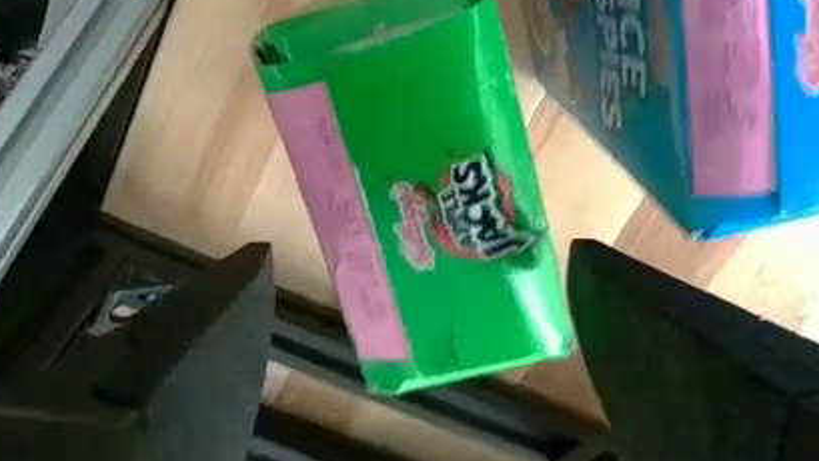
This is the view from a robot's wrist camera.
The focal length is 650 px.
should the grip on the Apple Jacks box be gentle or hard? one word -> Gentle
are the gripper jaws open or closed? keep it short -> Open
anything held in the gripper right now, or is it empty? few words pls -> Empty, not gripping anything
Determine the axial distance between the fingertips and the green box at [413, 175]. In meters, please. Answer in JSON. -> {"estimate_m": 0.006}
